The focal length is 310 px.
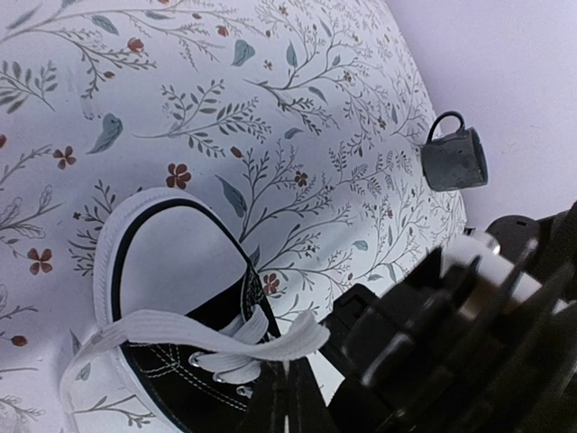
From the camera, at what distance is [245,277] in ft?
0.487

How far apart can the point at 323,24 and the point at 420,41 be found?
13.08 inches

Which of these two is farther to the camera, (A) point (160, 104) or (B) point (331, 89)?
(B) point (331, 89)

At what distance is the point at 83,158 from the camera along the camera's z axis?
0.138 meters

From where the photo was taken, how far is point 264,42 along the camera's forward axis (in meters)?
0.243

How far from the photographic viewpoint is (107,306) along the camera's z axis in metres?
0.112

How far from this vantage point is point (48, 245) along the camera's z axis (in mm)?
120

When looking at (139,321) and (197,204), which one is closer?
(139,321)

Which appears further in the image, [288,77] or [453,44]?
[453,44]

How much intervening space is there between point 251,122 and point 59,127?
0.440 ft

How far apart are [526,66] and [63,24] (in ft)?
2.204

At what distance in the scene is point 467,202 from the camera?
24.18 inches

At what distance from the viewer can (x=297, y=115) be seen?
25.7cm

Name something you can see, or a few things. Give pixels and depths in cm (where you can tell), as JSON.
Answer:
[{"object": "white lace", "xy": [198, 333]}, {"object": "dark grey mug", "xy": [453, 161], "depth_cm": 39.2}]

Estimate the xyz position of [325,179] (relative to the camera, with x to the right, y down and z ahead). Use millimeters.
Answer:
(34, -29, 268)

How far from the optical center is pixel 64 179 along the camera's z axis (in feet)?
0.425

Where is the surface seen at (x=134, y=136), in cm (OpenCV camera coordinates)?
(-8.7, -4.4, 15.9)

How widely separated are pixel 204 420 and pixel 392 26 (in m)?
0.630
